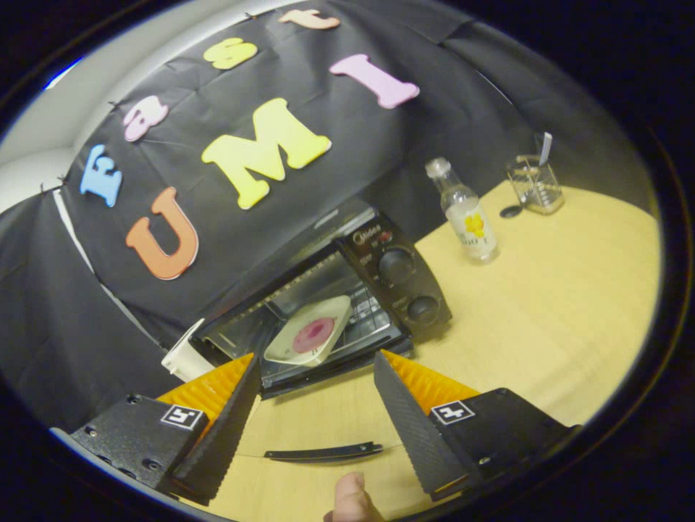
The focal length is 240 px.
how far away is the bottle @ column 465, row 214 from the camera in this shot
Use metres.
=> 0.325
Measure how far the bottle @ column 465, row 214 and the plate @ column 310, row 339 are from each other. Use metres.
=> 0.324
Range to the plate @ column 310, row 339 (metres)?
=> 0.338
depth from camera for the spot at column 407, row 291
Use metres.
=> 0.259
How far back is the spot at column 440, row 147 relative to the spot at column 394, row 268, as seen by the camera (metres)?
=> 0.393
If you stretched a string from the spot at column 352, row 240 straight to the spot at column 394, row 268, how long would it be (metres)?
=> 0.054
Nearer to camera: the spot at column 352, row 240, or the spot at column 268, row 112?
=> spot at column 352, row 240
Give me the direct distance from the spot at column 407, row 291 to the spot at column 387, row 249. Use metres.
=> 0.062
